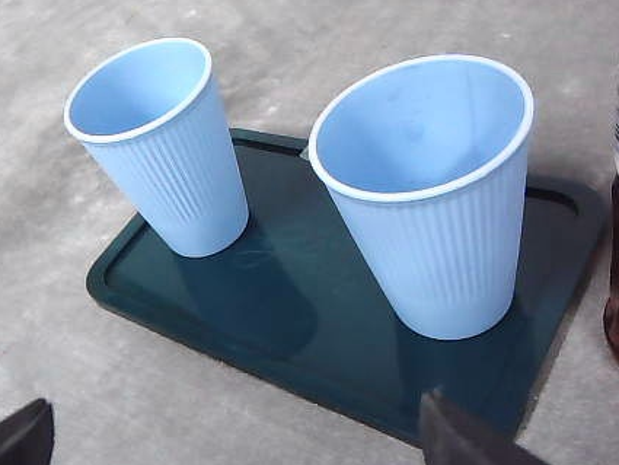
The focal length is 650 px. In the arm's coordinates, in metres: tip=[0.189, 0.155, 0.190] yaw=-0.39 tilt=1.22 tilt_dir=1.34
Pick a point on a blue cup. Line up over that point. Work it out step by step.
Blue cup: at (420, 149)
Going straight down, the gripper lands: below the picture
Gap right in the picture ≈ 0.053 m
Gap up in the picture ≈ 0.179 m
Picture right, in the arm's axes = (cos(yaw), sin(yaw)) = (cos(-0.39), sin(-0.39)) = (0.925, -0.380)
Picture up, in the arm's axes = (-sin(yaw), cos(yaw)) = (0.380, 0.925)
Move = gap right × picture right + gap up × picture up = 0.053 × (0.925, -0.380) + 0.179 × (0.380, 0.925) = (0.117, 0.145) m
New position = tip + move = (0.189, 0.155) + (0.117, 0.145) = (0.306, 0.300) m
Distance to move = √(0.117² + 0.145²) = 0.186 m
Lined up already (within 0.02 m)? 0.186 ≥ 0.02, so no
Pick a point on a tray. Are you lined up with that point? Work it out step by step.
Tray: at (287, 305)
Going straight down, the gripper lands: below the picture
Gap right in the picture ≈ -0.033 m
Gap up in the picture ≈ 0.170 m
Picture right, in the arm's axes = (cos(yaw), sin(yaw)) = (cos(-0.39), sin(-0.39)) = (0.925, -0.380)
Picture up, in the arm's axes = (-sin(yaw), cos(yaw)) = (0.380, 0.925)
Move = gap right × picture right + gap up × picture up = -0.033 × (0.925, -0.380) + 0.170 × (0.380, 0.925) = (0.034, 0.170) m
New position = tip + move = (0.189, 0.155) + (0.034, 0.170) = (0.223, 0.325) m
Distance to move = √(0.034² + 0.170²) = 0.173 m
Lined up (within 0.02 m)? 0.173 ≥ 0.02, so no
